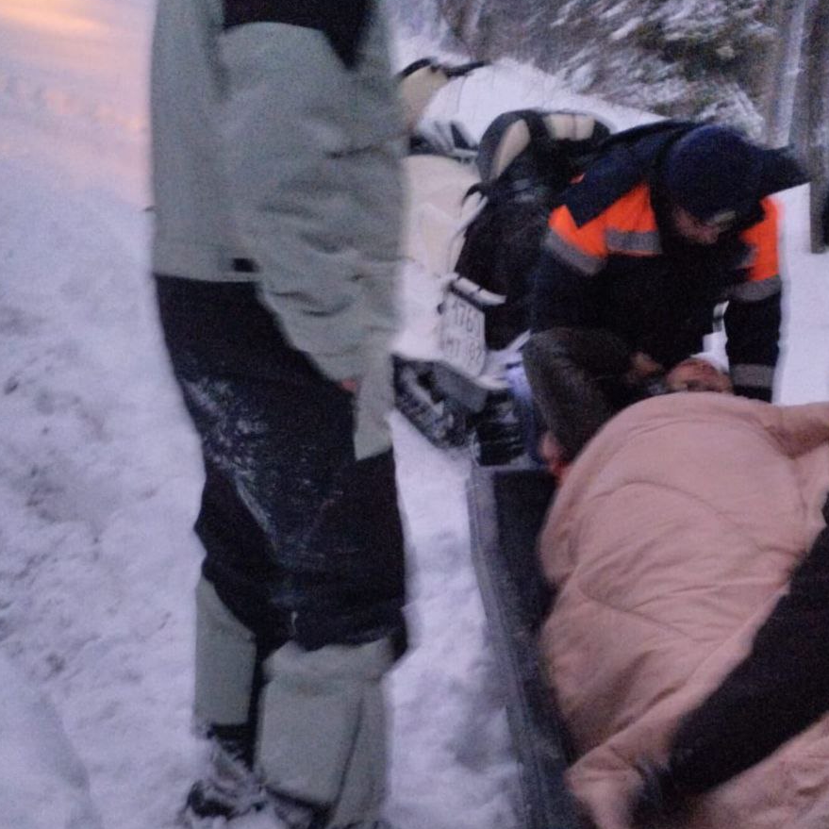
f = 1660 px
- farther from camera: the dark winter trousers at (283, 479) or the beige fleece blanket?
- The beige fleece blanket.
